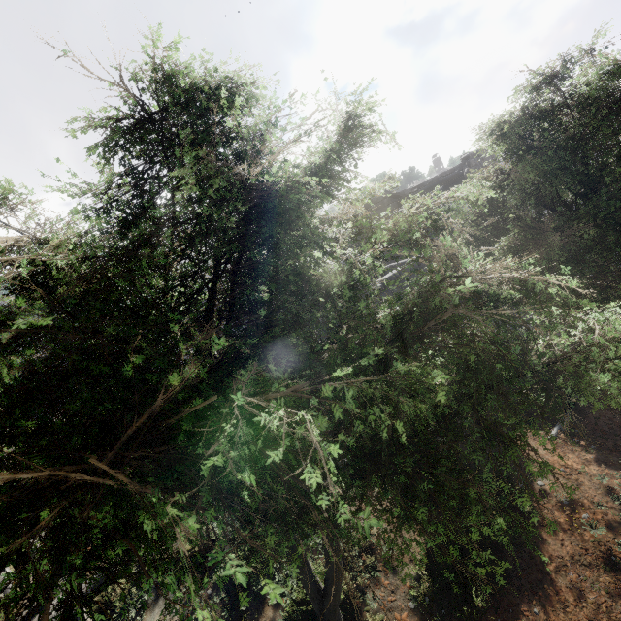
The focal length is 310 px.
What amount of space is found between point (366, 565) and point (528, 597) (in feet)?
9.75

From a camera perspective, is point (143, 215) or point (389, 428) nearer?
point (389, 428)

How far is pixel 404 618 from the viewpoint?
5.76 metres

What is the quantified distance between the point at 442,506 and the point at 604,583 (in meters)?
5.72

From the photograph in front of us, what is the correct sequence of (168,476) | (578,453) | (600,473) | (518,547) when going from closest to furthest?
(168,476)
(518,547)
(600,473)
(578,453)

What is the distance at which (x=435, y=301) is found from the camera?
240cm

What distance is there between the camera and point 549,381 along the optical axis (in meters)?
3.33

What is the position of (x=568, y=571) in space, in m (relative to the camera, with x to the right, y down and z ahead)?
(4.75, 4.82, 5.72)

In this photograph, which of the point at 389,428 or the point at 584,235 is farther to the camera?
the point at 584,235

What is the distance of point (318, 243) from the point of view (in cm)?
386

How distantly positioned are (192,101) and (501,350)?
3686 mm

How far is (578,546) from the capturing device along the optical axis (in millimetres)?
5957

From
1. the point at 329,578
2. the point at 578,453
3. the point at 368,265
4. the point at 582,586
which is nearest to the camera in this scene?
the point at 368,265

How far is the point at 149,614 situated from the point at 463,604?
7.03 m

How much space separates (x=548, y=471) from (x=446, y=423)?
1.01 metres

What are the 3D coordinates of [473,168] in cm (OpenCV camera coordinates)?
(889, -773, 1689)

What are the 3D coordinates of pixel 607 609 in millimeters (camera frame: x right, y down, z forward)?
(4920, 4952, 5137)

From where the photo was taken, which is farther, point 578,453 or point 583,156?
point 578,453

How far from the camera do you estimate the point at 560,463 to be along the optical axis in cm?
736

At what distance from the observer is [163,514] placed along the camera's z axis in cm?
117

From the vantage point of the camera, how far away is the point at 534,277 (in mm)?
2912

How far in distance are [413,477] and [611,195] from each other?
6919 millimetres

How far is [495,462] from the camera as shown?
3.21m
